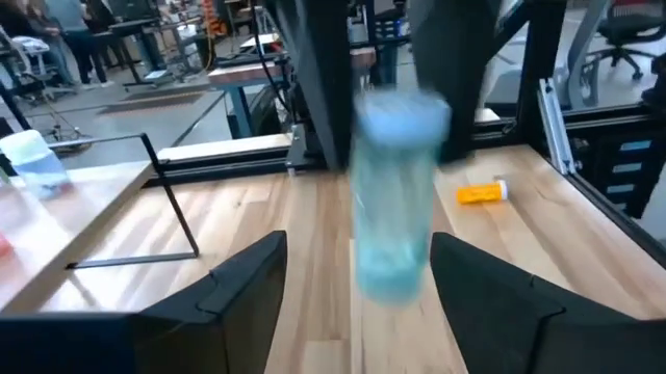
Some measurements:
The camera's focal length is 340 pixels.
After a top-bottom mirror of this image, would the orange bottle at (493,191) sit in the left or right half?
right

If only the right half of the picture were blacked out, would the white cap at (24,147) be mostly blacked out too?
no

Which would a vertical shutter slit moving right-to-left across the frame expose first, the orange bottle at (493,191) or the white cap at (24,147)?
the orange bottle

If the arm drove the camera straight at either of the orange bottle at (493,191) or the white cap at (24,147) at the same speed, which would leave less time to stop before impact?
the white cap

